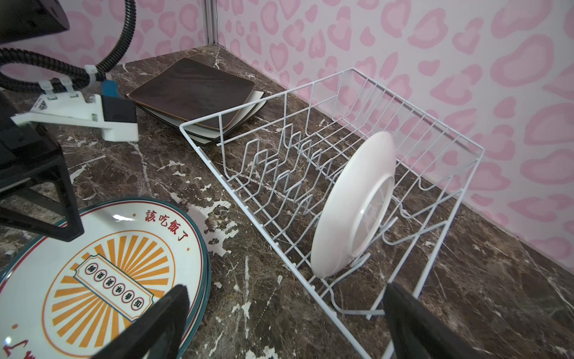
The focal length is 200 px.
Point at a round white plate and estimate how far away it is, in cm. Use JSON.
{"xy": [357, 202], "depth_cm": 20.2}
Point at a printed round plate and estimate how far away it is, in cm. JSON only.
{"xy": [78, 288], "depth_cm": 22.6}
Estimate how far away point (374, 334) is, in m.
0.28
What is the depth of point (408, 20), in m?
0.40
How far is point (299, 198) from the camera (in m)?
0.38
